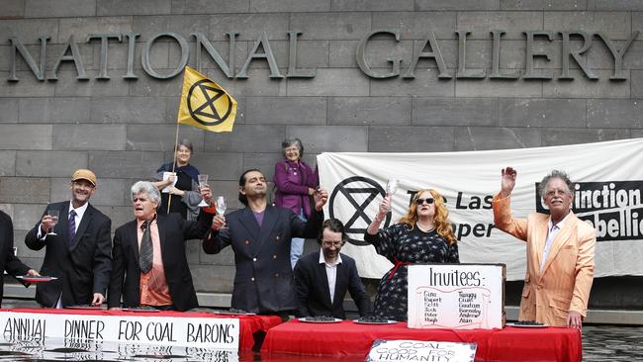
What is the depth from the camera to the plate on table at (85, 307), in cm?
733.2
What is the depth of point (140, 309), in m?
7.102
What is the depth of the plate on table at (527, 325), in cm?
632.4
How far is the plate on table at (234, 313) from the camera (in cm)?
695.5
